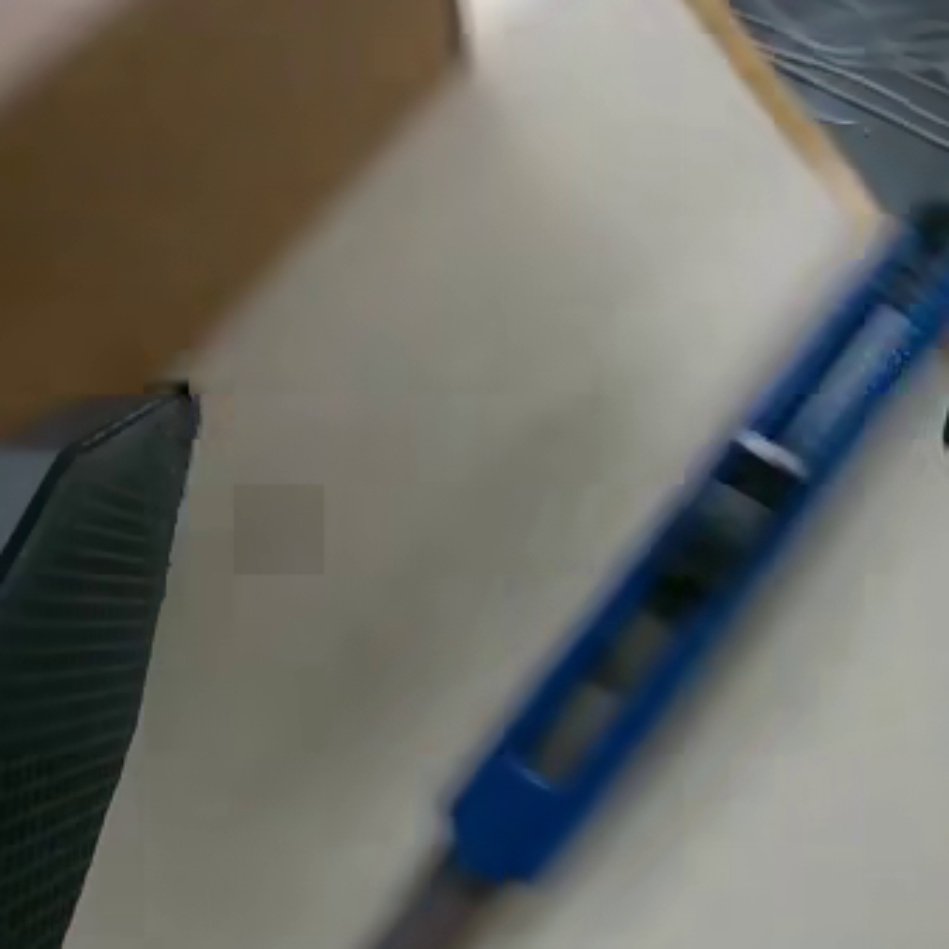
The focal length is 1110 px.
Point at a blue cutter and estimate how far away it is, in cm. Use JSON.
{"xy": [646, 643], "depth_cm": 13.9}
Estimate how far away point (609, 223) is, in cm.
19.4
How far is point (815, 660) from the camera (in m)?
0.137
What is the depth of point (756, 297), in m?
0.179
